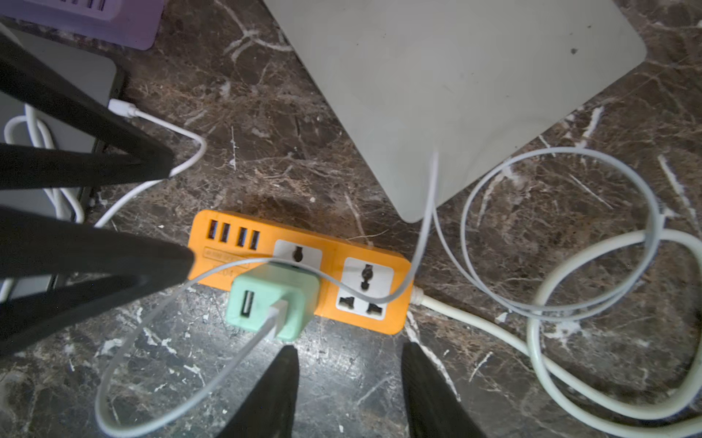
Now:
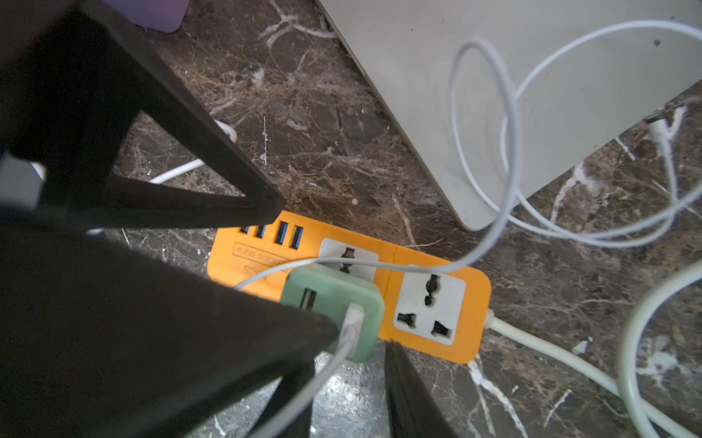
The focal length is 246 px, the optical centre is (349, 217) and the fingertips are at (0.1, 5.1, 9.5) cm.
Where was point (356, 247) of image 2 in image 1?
[304, 246]
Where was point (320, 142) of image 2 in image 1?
[282, 147]
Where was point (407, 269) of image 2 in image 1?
[345, 262]
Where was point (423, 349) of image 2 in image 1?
[361, 324]
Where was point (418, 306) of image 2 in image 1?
[355, 291]
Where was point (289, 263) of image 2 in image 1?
[249, 259]
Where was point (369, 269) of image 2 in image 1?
[315, 263]
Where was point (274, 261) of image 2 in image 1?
[237, 260]
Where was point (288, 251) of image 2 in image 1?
[248, 251]
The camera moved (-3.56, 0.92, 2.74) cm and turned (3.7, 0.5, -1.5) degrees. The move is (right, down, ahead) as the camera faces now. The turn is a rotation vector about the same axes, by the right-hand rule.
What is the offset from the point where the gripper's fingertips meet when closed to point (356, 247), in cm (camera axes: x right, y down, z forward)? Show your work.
Match in image 1: (304, 246)
Lens distortion: small
Without the rotation = (304, 246) rotated by (-3.7, -0.5, 1.5) degrees = (300, 261)
Disparity in x = 300 - 356 = -56 px
Pixels from centre = 300 - 349 = -49 px
Depth = (focal length * move right - pixels from centre * move ahead) / disparity = (246 * (-3.56) - (-49) * 2.74) / (-56) = (-875.76 - (-134.26)) / (-56) = -741.5 / (-56) = 13.2 cm
Right of the camera = (x - centre x) * depth / focal length = (356 - 349) * 13.2 / 246 = 0.4 cm
Down from the camera = (y - centre y) * depth / focal length = (247 - 217) * 13.2 / 246 = 1.6 cm
From the fingertips = (right, down, depth) - fingertips = (0.4, 1.6, 13.2) - (0.1, 5.1, 9.5) = (0.3, -3.5, 3.7) cm
Between the fingers? no
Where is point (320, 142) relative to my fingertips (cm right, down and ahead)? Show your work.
Match in image 1: (282, 147)
Lens distortion: small
Without the rotation = (282, 147) rotated by (-3.7, -0.5, 1.5) degrees = (282, 162)
Disparity in x = 282 - 320 = -38 px
Pixels from centre = 282 - 349 = -67 px
Depth = (focal length * move right - pixels from centre * move ahead) / disparity = (246 * (-3.56) - (-67) * 2.74) / (-38) = (-875.76 - (-183.58)) / (-38) = -692.18 / (-38) = 18.2 cm
Right of the camera: about -2.1 cm
Down from the camera: about -5.2 cm
From the fingertips = (right, down, depth) - fingertips = (-2.1, -5.2, 18.2) - (0.1, 5.1, 9.5) = (-2.2, -10.3, 8.7) cm
Between the fingers? no
